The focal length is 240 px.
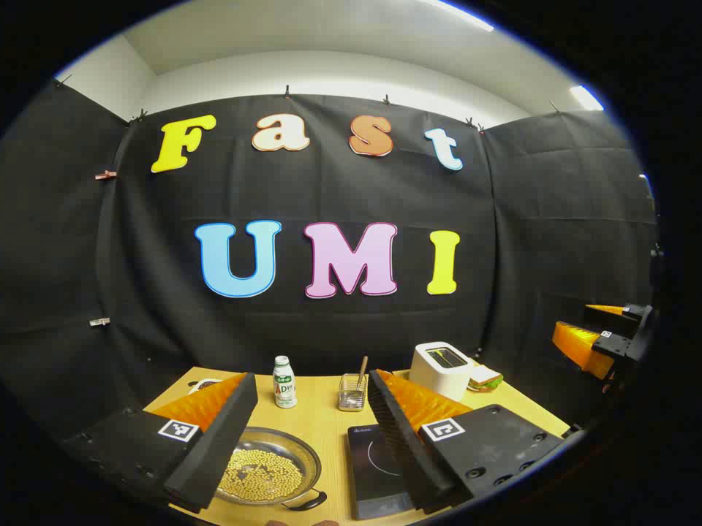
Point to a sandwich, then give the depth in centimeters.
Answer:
(484, 378), 56.3 centimeters

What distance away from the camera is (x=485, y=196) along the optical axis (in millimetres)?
976

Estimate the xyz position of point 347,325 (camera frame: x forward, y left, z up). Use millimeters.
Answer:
(869, 7, -271)

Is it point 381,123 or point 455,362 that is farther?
point 381,123

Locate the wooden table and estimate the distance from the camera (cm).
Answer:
(325, 424), 48.7 cm

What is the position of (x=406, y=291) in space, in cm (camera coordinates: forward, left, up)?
(90.8, -22.5, -12.8)

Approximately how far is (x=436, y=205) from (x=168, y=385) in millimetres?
1473

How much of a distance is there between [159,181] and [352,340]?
1131mm

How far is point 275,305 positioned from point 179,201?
62.6 cm

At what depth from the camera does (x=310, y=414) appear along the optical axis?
527 millimetres

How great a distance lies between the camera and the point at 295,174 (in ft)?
2.721

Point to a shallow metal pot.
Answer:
(266, 467)

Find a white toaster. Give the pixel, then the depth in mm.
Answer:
[441,369], 527 mm

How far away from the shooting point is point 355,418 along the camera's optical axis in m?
0.517

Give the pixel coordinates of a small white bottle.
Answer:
(284, 381)

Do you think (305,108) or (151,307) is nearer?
(151,307)

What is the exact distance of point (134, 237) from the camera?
66.2cm

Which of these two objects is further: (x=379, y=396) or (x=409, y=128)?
(x=409, y=128)

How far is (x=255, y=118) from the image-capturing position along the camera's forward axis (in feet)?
2.611

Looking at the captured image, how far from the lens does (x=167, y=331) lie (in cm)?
68.3

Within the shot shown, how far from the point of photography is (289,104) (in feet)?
2.737

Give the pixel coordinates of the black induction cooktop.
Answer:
[379,471]

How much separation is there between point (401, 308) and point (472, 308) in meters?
0.378
